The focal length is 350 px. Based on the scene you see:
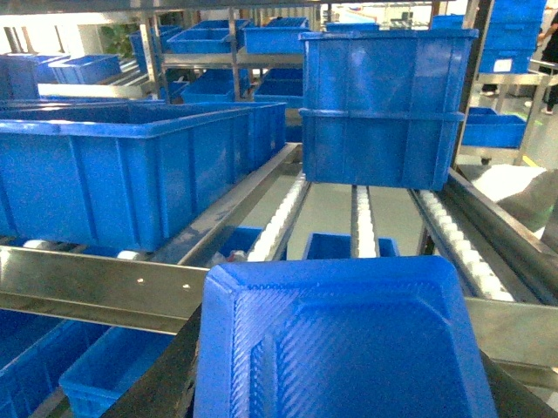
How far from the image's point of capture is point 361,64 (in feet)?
2.407

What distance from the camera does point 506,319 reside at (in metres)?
0.358

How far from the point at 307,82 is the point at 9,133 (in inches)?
21.64

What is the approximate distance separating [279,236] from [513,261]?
1.156ft

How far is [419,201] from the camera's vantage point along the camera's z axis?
0.778m

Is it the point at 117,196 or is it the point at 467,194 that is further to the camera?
the point at 467,194

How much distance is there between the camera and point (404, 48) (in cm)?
70.5

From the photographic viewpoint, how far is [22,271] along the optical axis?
446 mm

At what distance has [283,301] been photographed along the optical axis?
0.215ft

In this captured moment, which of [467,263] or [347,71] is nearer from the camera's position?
[467,263]

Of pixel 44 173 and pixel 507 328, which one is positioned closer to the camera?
pixel 507 328

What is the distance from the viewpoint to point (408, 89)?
0.733 metres

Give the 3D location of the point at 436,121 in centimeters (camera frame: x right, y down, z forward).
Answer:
(31.4, -20.3, 74.2)

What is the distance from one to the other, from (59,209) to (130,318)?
0.182m

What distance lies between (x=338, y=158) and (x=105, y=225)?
0.521 meters

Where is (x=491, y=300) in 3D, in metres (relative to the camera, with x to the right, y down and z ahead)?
(0.207, 0.085, 0.356)

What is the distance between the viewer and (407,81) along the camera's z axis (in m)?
0.728

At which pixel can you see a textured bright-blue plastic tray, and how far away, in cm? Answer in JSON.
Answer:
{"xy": [341, 344], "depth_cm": 6.1}
